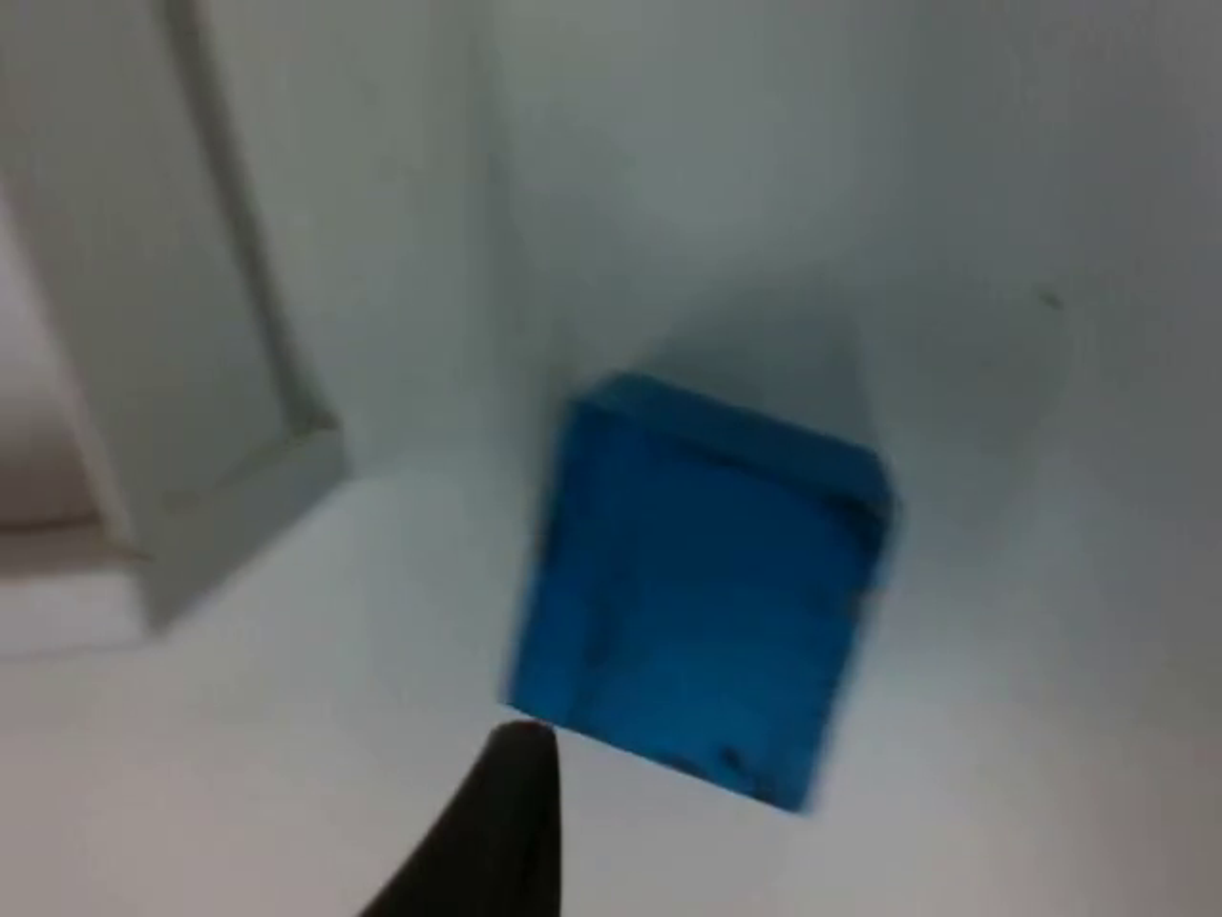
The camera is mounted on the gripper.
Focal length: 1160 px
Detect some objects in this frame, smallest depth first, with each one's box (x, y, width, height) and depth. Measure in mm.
1. blue box: [508, 374, 386, 438], 169 mm
2. white wooden frame: [0, 0, 344, 655], 184 mm

